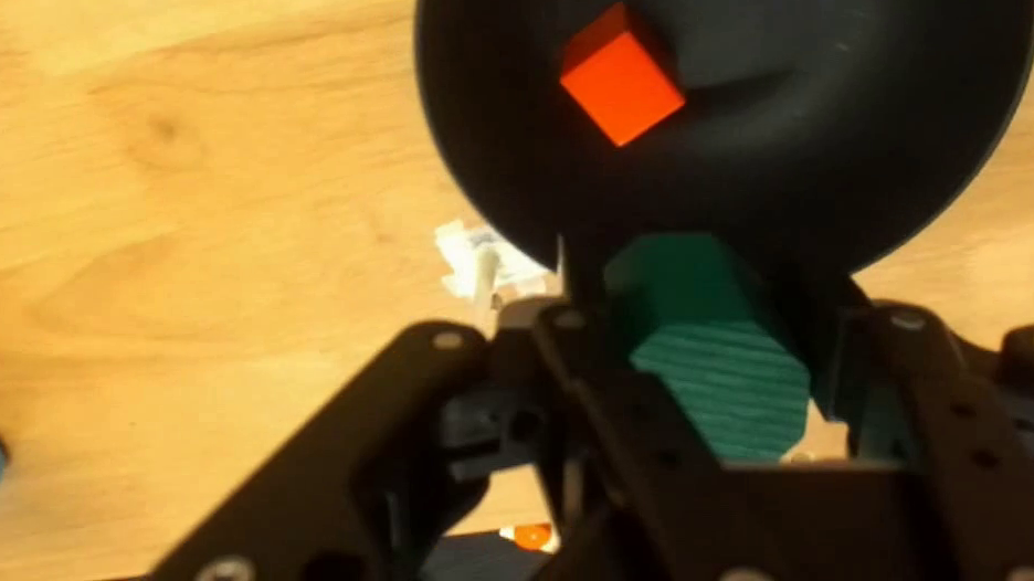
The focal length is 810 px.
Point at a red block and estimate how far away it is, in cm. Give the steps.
Position in the image: (615, 80)
Opposite edges: (582, 29), (655, 124)
Size in pixels = √((655 - 582)² + (124 - 29)²) = 120 px
Real size ≈ 4.1 cm
Distance = focal length · real size / size in pixels = 810 · 4.1 / 120 = 27.7 cm
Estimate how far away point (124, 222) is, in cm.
35.0
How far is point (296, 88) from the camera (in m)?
0.311
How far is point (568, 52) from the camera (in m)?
0.277
